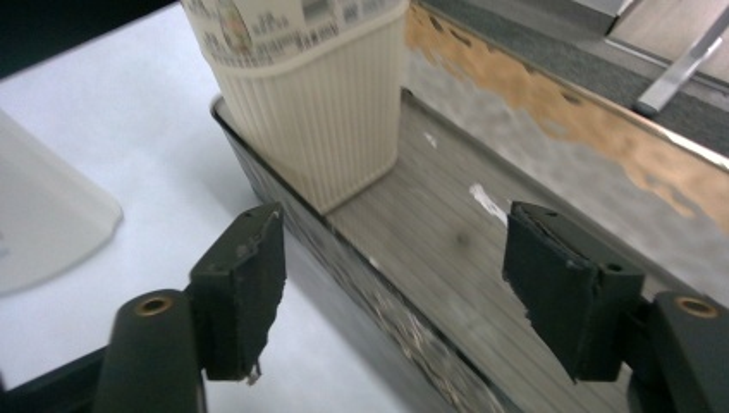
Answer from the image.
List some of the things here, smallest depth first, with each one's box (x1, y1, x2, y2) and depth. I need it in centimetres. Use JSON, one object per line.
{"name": "white ribbed plastic container", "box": [203, 2, 407, 213], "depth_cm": 18.5}
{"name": "gray tray", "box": [213, 5, 729, 411], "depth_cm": 27.0}

